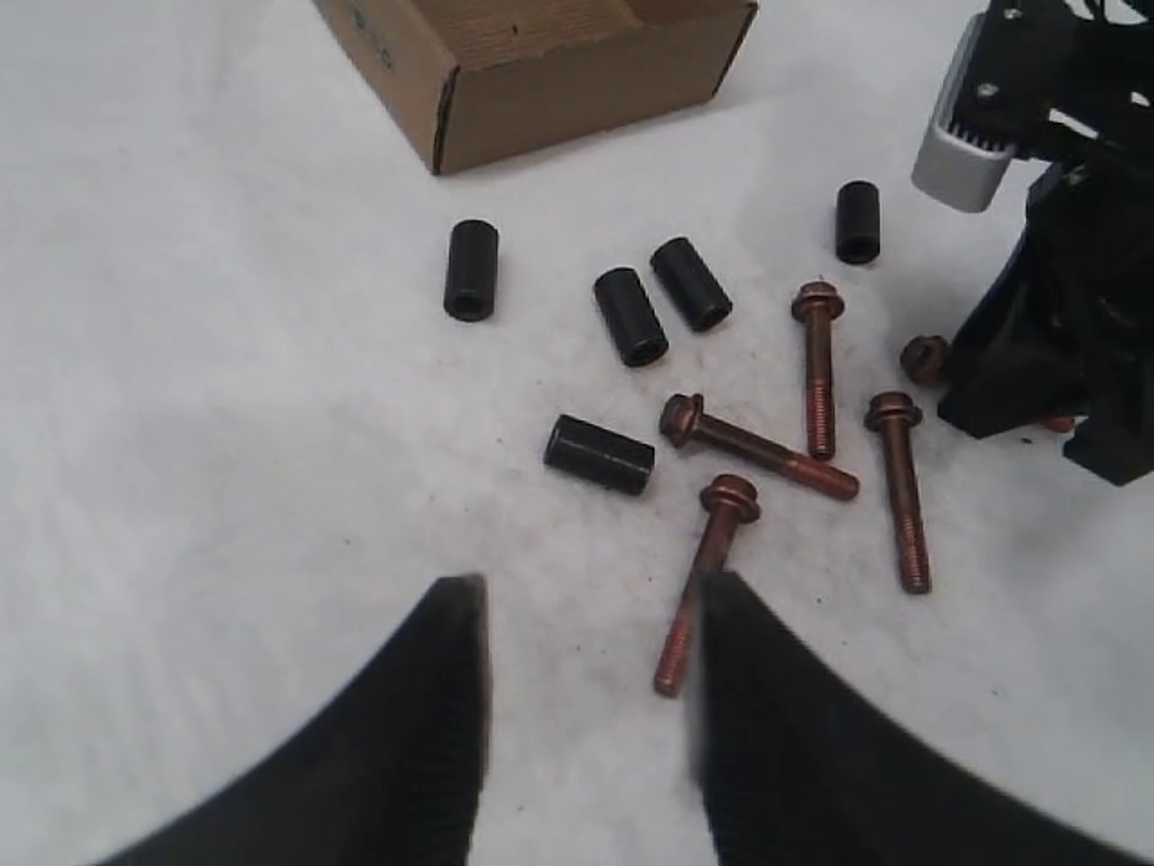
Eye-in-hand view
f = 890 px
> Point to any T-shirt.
I can't find the T-shirt in this picture.
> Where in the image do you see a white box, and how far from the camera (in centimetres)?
This photo doesn't show any white box.
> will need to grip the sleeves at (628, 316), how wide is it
1.8 cm.
